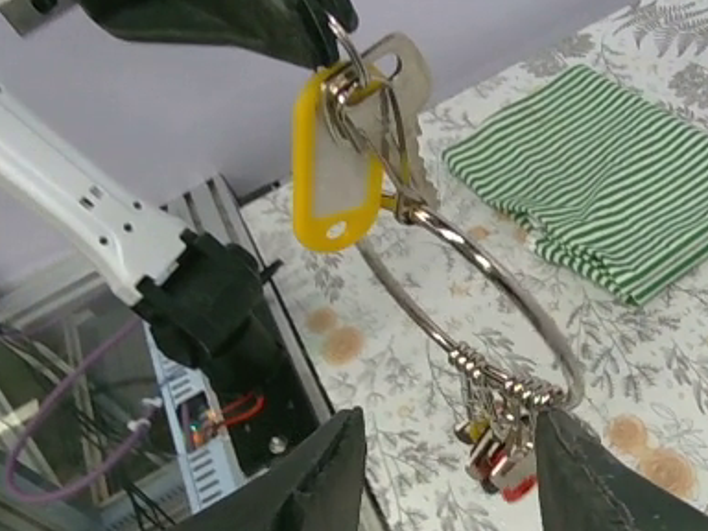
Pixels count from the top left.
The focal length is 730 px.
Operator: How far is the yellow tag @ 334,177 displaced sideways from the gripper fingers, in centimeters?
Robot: 2.5 to the left
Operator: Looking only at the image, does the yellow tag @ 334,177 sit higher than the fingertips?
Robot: yes
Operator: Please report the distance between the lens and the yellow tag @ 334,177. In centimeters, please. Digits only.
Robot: 15.2
